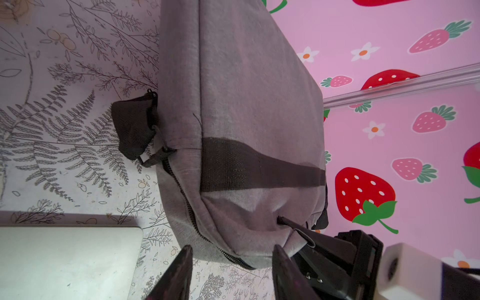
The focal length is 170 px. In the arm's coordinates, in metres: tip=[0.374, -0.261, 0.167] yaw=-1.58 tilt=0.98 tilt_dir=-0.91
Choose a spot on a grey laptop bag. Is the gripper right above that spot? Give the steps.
Grey laptop bag: at (246, 90)
Spot straight below the gripper: (201, 235)
Offset right in the image ≈ 0.059 m
Offset up in the image ≈ 0.117 m
Image right, in the arm's axes = (cos(yaw), sin(yaw)) = (cos(-1.58), sin(-1.58)) = (-0.009, -1.000)
Image up, in the arm's axes = (-sin(yaw), cos(yaw)) = (1.000, -0.009)
Move = offset right · image right + offset up · image up = 0.059 · (-0.009, -1.000) + 0.117 · (1.000, -0.009) = (0.116, -0.060) m
Goal = tip + move = (0.374, -0.261) + (0.116, -0.060) = (0.490, -0.321) m
Length of the move = √(0.116² + (-0.060)²) = 0.131 m
Lined up (within 0.02 m)? 0.131 ≥ 0.02, so no
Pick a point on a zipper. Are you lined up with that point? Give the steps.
Zipper: at (182, 192)
Spot straight below the gripper: (201, 235)
Offset right in the image ≈ -0.006 m
Offset up in the image ≈ 0.027 m
Image right, in the arm's axes = (cos(yaw), sin(yaw)) = (cos(-1.58), sin(-1.58)) = (-0.009, -1.000)
Image up, in the arm's axes = (-sin(yaw), cos(yaw)) = (1.000, -0.009)
Move = offset right · image right + offset up · image up = -0.006 · (-0.009, -1.000) + 0.027 · (1.000, -0.009) = (0.027, 0.006) m
Goal = tip + move = (0.374, -0.261) + (0.027, 0.006) = (0.401, -0.255) m
Length of the move = √(0.027² + 0.006²) = 0.028 m
Lined up (within 0.02 m)? 0.028 ≥ 0.02, so no
